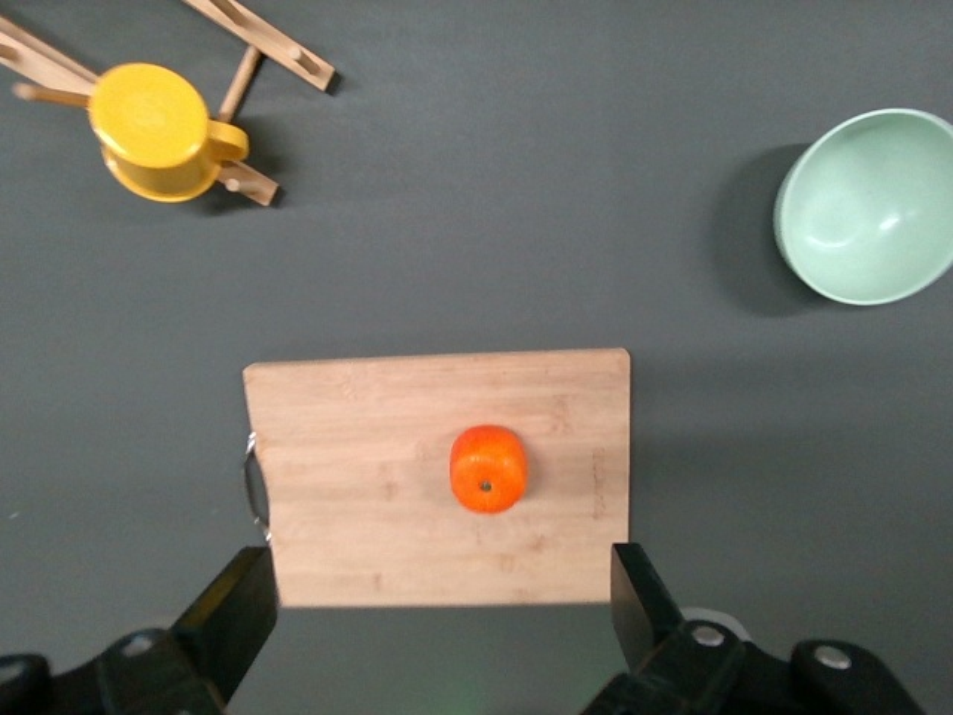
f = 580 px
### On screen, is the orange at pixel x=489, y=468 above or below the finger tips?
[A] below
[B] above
B

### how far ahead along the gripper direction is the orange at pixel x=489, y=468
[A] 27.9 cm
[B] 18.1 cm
A

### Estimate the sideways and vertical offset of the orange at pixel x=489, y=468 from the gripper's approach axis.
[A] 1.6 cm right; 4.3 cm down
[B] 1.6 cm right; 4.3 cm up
A

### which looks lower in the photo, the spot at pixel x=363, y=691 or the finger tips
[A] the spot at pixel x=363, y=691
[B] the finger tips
A

